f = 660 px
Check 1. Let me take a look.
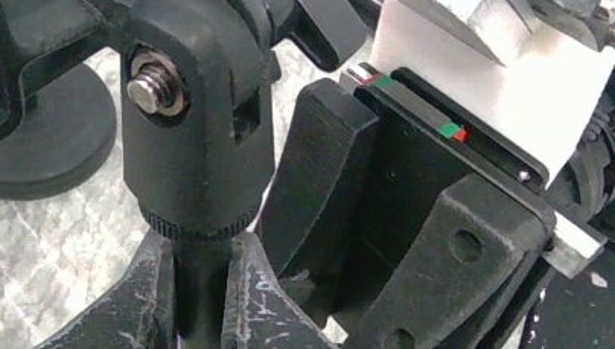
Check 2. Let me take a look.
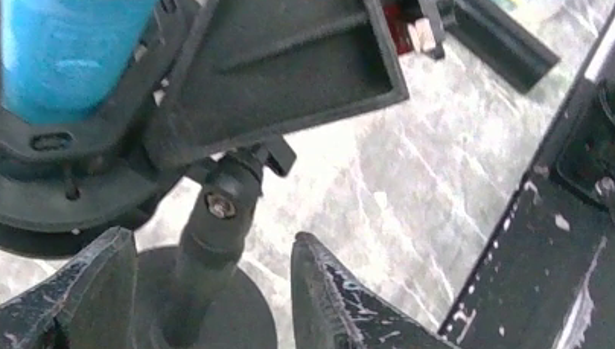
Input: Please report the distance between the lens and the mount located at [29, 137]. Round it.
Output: 17 cm.
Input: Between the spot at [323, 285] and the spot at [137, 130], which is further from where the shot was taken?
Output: The spot at [137, 130].
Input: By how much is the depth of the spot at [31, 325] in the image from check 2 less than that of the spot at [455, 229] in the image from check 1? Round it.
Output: 7 cm.
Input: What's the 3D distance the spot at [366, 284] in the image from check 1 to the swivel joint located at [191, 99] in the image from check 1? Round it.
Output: 12 cm.
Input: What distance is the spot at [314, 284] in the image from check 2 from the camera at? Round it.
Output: 11 cm.
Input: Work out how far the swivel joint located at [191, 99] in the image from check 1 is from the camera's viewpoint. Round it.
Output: 10 cm.
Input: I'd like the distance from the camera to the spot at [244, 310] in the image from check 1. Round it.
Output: 10 cm.
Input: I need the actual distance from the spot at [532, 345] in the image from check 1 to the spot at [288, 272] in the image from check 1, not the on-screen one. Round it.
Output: 26 cm.
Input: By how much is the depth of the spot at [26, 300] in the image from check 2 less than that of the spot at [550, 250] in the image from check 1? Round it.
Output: 6 cm.
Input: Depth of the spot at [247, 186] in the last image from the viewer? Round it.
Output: 21 cm.
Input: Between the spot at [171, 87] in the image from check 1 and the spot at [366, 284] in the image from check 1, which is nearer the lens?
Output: The spot at [171, 87] in the image from check 1.
